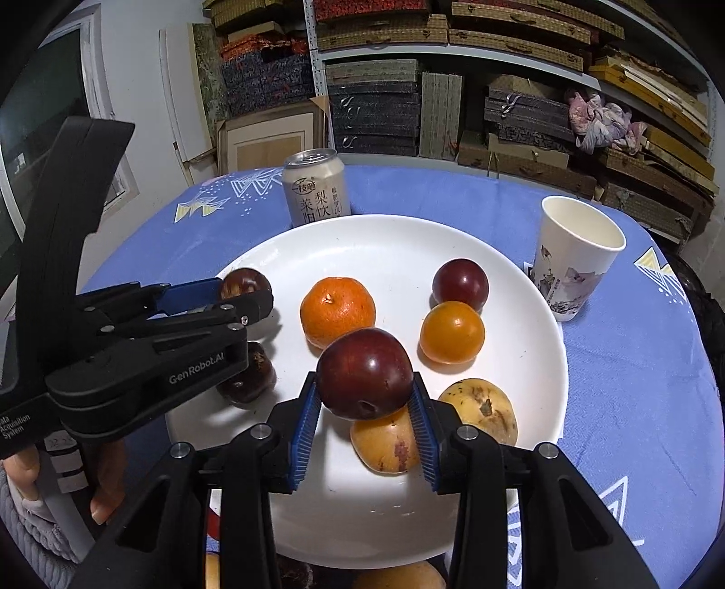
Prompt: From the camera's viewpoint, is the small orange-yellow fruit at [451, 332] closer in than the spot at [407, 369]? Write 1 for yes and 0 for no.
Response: 0

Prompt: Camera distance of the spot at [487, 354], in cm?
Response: 16.9

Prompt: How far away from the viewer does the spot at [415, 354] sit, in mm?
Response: 176

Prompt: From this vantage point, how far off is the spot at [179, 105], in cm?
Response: 86.0

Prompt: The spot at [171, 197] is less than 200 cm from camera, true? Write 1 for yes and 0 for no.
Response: 1

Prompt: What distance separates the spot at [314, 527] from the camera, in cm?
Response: 10.1

